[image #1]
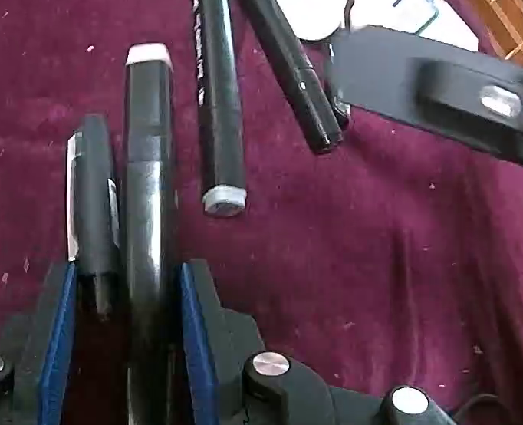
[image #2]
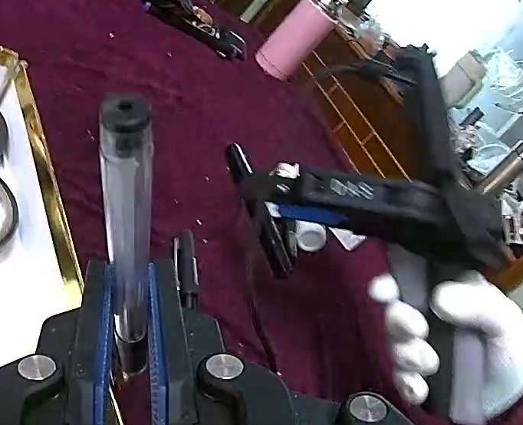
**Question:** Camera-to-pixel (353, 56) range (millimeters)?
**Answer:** 1304 mm

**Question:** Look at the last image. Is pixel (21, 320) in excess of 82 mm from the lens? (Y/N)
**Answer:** Y

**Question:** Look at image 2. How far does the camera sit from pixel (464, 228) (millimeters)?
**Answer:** 240 mm

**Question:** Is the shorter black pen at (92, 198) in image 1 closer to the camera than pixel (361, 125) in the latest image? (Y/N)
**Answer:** Y

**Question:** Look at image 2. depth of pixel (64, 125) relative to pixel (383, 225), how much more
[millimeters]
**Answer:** 46 mm

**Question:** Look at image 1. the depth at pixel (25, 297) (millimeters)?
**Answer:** 120 mm

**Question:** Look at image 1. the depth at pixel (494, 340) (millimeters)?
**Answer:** 247 mm

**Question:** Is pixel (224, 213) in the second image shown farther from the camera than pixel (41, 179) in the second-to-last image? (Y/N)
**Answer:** Y

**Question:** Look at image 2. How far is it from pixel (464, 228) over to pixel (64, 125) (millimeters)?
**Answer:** 269 mm

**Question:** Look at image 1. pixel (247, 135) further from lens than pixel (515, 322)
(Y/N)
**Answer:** N

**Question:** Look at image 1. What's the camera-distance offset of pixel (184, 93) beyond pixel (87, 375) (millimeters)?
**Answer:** 56 mm

